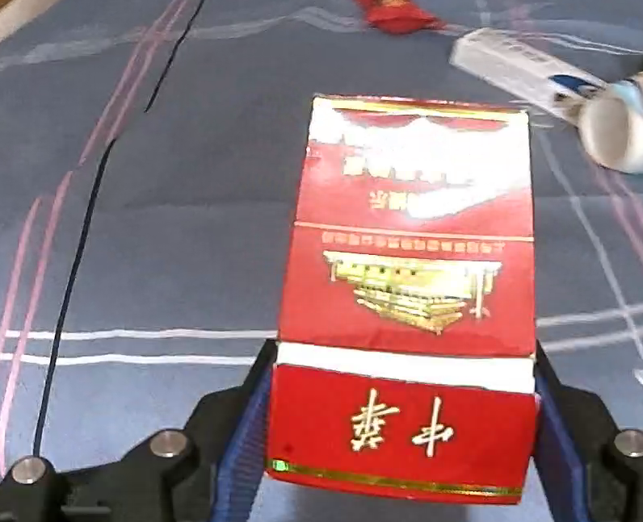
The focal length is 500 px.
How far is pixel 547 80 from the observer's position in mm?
318

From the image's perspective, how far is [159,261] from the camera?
247mm

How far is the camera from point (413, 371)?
0.103 m

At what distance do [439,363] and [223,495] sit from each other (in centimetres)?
5.3

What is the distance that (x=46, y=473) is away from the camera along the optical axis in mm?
74

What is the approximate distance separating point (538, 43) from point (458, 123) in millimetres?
360

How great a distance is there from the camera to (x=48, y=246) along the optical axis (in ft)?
0.814

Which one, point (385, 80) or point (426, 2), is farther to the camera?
point (426, 2)

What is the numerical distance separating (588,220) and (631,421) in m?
0.124

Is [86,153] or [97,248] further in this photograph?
[86,153]

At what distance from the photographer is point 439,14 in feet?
1.386

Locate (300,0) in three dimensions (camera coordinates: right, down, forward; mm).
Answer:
(-27, -253, 439)

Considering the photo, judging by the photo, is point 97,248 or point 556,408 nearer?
point 556,408

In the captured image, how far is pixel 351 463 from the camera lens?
0.103 metres

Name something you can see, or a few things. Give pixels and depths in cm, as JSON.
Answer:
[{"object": "white box", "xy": [515, 66], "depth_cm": 32.9}, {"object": "blue striped blanket", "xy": [192, 207], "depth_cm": 26.9}, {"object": "red carton", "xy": [410, 272], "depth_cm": 10.9}, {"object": "red wrapper", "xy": [392, 7], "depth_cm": 37.0}]

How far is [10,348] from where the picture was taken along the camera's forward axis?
0.700 ft

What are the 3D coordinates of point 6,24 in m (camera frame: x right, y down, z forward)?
(-0.379, -0.258, 0.443)

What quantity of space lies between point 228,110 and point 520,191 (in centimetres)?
25.6
